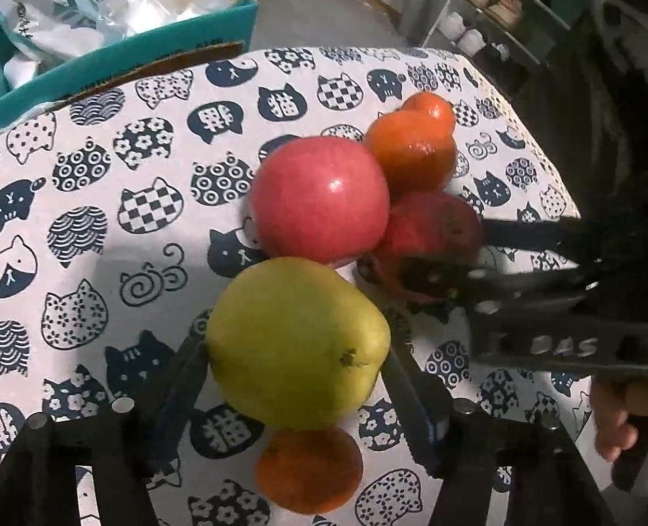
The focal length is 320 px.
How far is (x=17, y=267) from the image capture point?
118 mm

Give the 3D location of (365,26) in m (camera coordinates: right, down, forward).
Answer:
(0.197, -0.966, 1.044)

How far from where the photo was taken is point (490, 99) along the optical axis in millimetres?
300

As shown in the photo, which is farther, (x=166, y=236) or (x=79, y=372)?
(x=166, y=236)

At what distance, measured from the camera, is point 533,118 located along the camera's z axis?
0.58 meters

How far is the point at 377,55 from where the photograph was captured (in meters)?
0.26

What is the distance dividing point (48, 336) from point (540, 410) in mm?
326

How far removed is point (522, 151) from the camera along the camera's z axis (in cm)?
28.3

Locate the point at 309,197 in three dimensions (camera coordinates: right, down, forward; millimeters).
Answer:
(-6, -29, 141)

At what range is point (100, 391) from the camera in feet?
0.40

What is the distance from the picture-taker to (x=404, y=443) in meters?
0.16

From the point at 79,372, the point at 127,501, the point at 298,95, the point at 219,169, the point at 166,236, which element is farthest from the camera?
the point at 298,95

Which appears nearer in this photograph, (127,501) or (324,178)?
(127,501)

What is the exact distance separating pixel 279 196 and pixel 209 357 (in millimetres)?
79

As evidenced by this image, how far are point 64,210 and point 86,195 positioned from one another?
1.6cm

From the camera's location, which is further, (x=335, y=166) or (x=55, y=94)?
(x=55, y=94)

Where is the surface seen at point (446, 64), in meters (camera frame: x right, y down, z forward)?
(0.144, -0.220, 0.290)

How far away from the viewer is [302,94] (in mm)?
219

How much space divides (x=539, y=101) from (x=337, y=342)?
0.79 meters

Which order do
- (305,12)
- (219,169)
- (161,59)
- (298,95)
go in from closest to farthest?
(219,169) → (298,95) → (161,59) → (305,12)

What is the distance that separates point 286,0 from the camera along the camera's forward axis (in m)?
0.99

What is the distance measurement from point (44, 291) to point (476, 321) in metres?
0.20

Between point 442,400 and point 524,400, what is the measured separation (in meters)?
0.17
